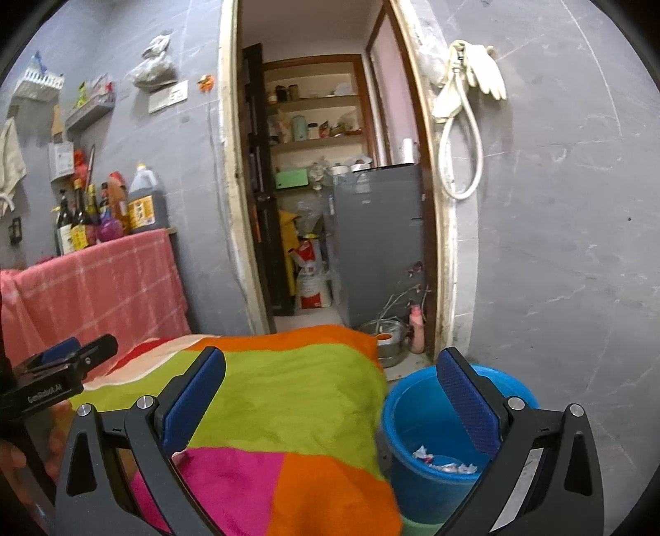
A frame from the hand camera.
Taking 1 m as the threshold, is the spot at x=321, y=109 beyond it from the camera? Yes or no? Yes
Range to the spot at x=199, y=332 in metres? The spot at x=199, y=332 sits about 0.859 m away.
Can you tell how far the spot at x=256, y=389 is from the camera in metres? 0.314 m from the camera.
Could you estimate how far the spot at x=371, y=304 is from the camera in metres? 1.270 m or so.
